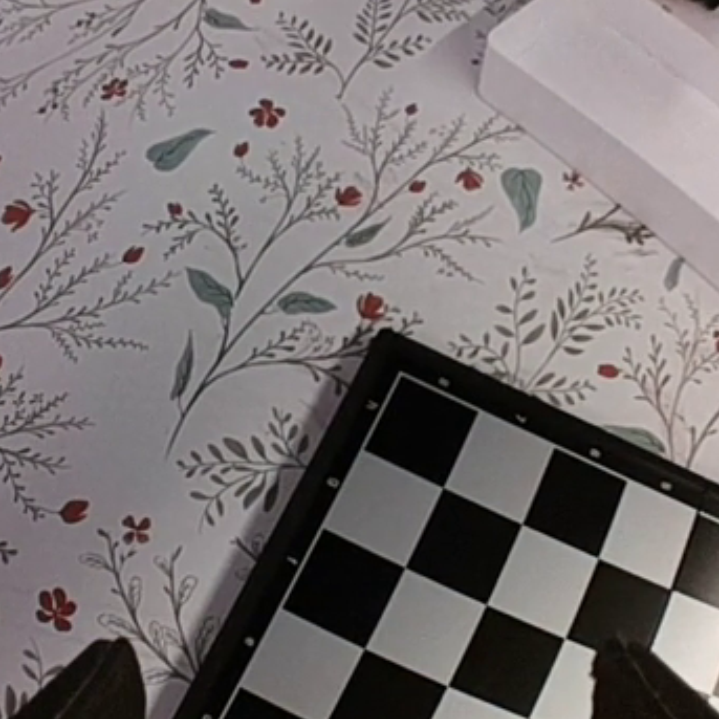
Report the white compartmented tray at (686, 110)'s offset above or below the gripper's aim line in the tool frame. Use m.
Move the gripper 0.041 meters up.

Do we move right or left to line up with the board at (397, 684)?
Looks like right.

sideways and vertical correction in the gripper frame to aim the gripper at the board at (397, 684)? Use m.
Go 0.010 meters right and 0.119 meters down.

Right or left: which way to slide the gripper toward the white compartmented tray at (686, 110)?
My answer: right.

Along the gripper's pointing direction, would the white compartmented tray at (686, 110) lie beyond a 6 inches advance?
Yep.

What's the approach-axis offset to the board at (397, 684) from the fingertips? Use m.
The board at (397, 684) is 0.084 meters ahead.

